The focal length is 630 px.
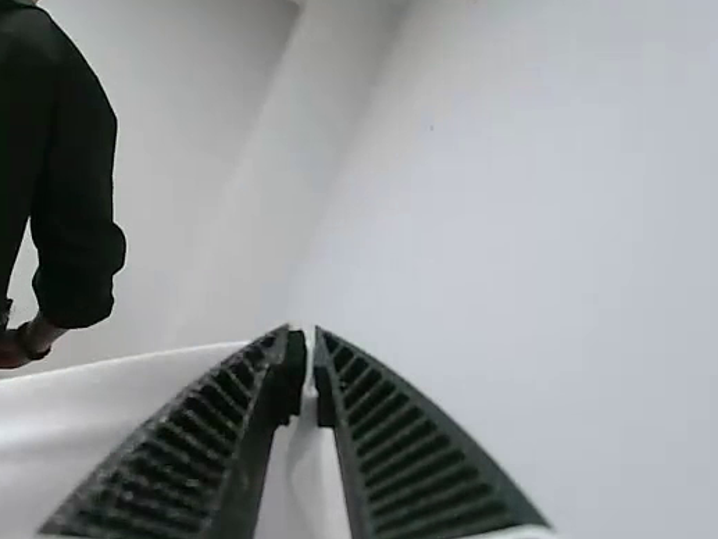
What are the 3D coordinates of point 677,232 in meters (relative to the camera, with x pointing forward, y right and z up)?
(0.573, 0.278, 0.032)

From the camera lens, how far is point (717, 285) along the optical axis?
1.694 feet

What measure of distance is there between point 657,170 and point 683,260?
0.376ft

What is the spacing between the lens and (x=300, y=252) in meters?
1.477

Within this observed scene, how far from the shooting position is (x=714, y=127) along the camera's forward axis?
58.6 centimetres

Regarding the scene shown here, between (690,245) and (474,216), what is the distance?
353mm

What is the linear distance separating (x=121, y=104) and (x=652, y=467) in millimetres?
1449

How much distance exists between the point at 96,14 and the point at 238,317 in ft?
2.784

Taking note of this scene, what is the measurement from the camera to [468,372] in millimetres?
746

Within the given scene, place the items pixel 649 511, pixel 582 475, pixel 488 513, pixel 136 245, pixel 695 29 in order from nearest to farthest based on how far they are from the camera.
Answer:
pixel 488 513, pixel 649 511, pixel 582 475, pixel 695 29, pixel 136 245

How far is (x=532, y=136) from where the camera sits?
2.752ft

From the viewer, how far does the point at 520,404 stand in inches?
25.58

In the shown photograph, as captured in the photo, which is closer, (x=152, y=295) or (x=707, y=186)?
(x=707, y=186)

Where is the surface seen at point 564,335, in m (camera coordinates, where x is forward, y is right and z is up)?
(0.639, 0.203, -0.066)

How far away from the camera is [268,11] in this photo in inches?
67.09

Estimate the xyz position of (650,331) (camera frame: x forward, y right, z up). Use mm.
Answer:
(553, 247, -53)

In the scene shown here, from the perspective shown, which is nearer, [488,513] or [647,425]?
[488,513]

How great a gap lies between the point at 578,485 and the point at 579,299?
184 mm

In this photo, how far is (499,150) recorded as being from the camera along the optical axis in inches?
35.42

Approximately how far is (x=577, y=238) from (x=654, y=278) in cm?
12.2

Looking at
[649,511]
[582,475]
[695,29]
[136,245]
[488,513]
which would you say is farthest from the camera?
[136,245]

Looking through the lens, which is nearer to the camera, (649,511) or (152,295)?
(649,511)

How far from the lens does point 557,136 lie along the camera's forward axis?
0.792m
